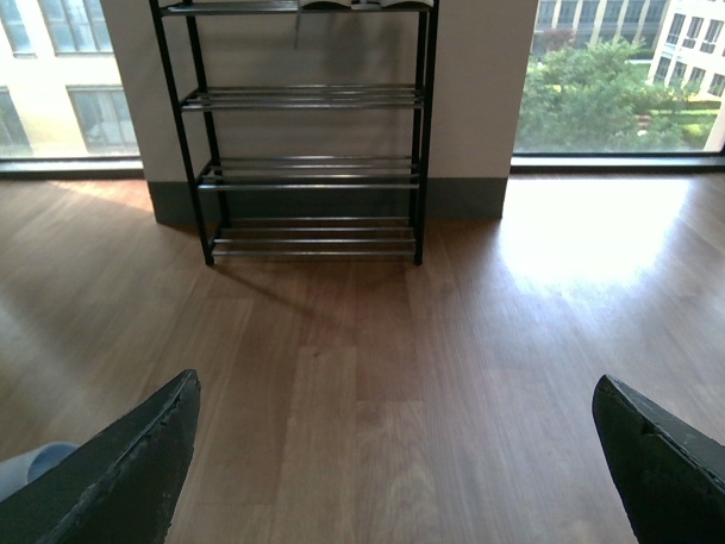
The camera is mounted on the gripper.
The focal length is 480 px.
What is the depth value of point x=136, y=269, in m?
about 1.073 metres
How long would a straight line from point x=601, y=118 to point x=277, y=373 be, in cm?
about 135.1 centimetres
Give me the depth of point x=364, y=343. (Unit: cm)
about 84.9 centimetres
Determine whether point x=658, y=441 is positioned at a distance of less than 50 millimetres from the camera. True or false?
false
